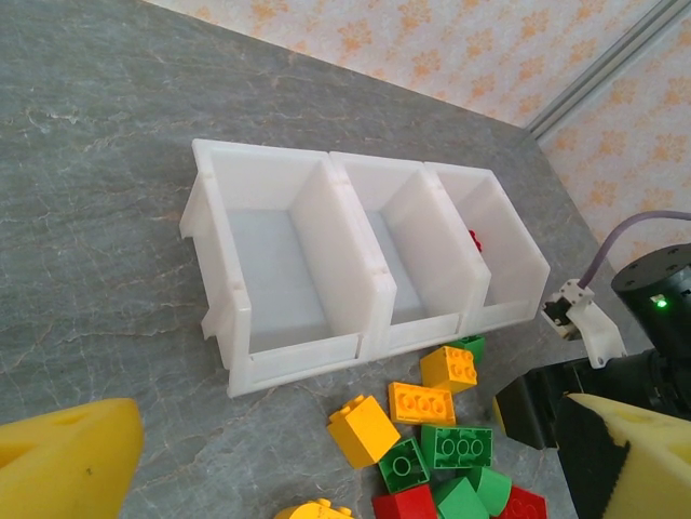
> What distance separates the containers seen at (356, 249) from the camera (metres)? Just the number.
0.340
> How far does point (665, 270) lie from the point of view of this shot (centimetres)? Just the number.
28.0
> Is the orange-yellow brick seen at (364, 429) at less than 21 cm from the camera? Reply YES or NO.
NO
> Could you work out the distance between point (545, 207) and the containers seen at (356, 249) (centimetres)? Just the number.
52.3
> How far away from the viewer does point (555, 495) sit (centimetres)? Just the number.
40.6
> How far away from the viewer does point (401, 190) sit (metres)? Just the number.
0.462
